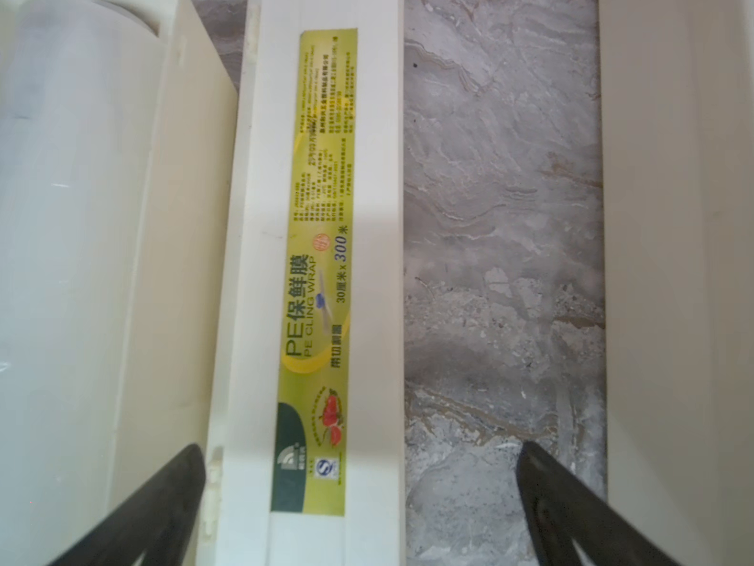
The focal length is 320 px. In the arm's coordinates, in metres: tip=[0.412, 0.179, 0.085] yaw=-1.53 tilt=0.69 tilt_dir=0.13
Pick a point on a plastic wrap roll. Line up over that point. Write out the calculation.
Plastic wrap roll: pixel (20, 436)
Going straight down, the gripper lands at: (371, 436)
Offset right in the image: about -0.116 m
Offset up in the image: about 0.004 m
Image right, in the arm's axes = (cos(yaw), sin(yaw)) = (cos(-1.53), sin(-1.53)) = (0.041, -0.999)
Image up, in the arm's axes = (-sin(yaw), cos(yaw)) = (0.999, 0.041)
Move = offset right * image right + offset up * image up = -0.116 * (0.041, -0.999) + 0.004 * (0.999, 0.041) = (-0.001, 0.116) m
Target = tip + move = (0.412, 0.179) + (-0.001, 0.116) = (0.411, 0.295) m
Length of the move = sqrt((-0.001)^2 + 0.116^2) = 0.116 m
Lined up to begin with (within 0.02 m)? 0.116 >= 0.02, so no
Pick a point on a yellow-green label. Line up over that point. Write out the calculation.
Yellow-green label: pixel (310, 446)
Going straight down, the gripper lands at: (371, 436)
Offset right in the image: about -0.024 m
Offset up in the image: about -0.004 m
Image right, in the arm's axes = (cos(yaw), sin(yaw)) = (cos(-1.53), sin(-1.53)) = (0.041, -0.999)
Image up, in the arm's axes = (-sin(yaw), cos(yaw)) = (0.999, 0.041)
Move = offset right * image right + offset up * image up = -0.024 * (0.041, -0.999) + (-0.004) * (0.999, 0.041) = (-0.005, 0.024) m
Target = tip + move = (0.412, 0.179) + (-0.005, 0.024) = (0.407, 0.203) m
Length of the move = sqrt((-0.005)^2 + 0.024^2) = 0.025 m
Lined up to begin with (within 0.02 m)? 0.025 >= 0.02, so no
